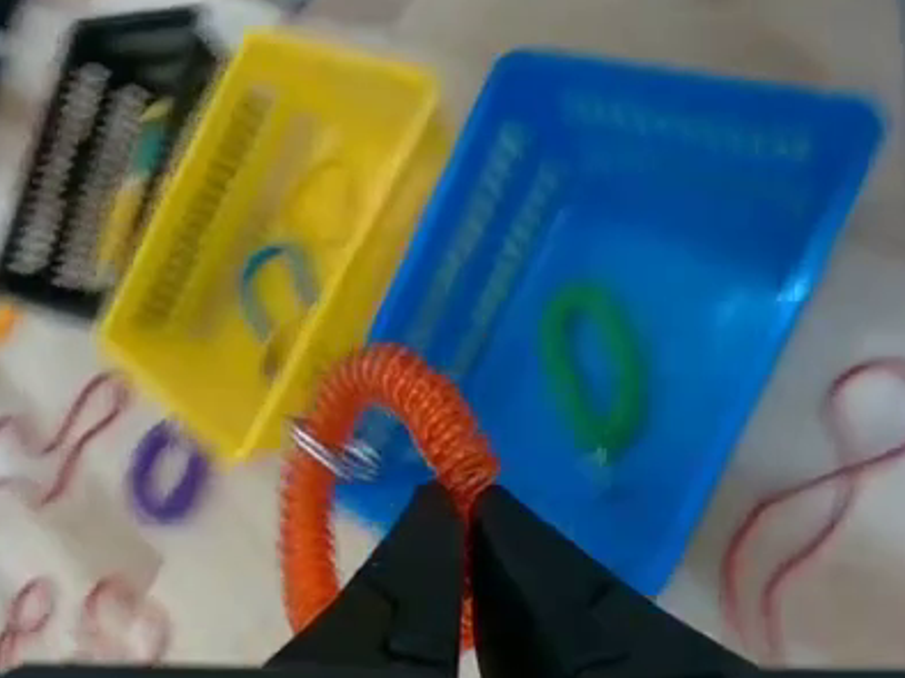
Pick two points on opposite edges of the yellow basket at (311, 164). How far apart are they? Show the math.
Physical size ≈ 15.2 cm
Opposite edges: (187, 427), (364, 52)
Apparent size = √((364 − 187)² + (427 − 52)²) = 415 px
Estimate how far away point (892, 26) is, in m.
0.23
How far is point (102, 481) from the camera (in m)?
0.40
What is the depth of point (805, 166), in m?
0.20
